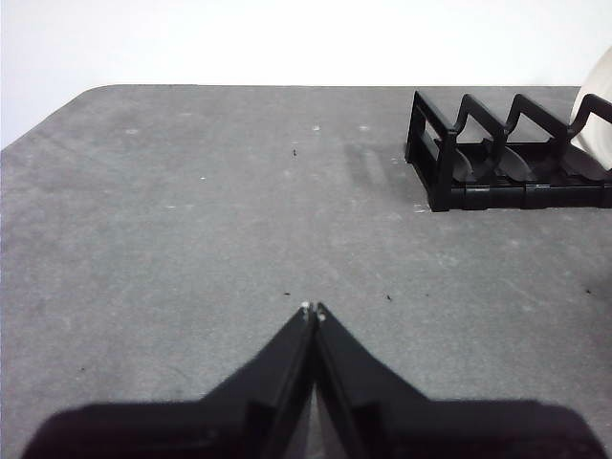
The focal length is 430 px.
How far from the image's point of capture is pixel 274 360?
0.309 ft

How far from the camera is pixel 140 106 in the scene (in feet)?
2.162

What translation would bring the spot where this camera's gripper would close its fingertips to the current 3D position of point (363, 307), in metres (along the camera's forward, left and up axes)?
(0.183, -0.037, -0.030)

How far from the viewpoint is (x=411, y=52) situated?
740 millimetres

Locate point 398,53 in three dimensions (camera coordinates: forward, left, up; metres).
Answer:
(0.740, -0.145, 0.301)

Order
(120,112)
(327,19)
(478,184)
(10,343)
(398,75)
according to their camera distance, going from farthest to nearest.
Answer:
(398,75) → (327,19) → (120,112) → (478,184) → (10,343)

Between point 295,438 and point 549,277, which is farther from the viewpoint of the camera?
point 549,277

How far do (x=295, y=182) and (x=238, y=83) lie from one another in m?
0.368

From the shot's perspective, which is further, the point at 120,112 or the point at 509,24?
the point at 509,24

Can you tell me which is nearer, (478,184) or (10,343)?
(10,343)

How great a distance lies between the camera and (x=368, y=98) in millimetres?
702

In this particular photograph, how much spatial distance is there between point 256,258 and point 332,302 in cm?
7.9

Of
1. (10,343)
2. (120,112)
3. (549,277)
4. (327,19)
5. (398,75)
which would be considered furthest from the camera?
(398,75)

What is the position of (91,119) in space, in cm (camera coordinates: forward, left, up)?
(61.5, 31.2, 15.6)

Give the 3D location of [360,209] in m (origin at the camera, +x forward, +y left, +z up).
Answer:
(0.427, -0.047, 0.020)

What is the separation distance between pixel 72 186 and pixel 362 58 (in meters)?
0.509

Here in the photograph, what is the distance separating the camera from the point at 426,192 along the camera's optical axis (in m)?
0.457

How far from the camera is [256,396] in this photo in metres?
0.079

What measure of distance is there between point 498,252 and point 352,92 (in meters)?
0.449

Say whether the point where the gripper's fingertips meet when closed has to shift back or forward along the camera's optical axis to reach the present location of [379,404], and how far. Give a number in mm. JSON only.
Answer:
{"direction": "back", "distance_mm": 75}

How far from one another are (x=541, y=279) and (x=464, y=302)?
0.072 m

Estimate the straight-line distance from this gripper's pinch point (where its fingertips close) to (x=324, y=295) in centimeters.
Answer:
19.3

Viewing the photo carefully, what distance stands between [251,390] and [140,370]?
21.5cm

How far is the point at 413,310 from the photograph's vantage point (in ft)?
1.028

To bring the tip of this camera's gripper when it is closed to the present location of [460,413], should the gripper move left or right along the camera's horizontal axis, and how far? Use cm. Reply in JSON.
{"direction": "right", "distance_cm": 1.9}

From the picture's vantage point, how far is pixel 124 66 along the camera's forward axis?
732 mm

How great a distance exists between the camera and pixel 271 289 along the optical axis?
328mm
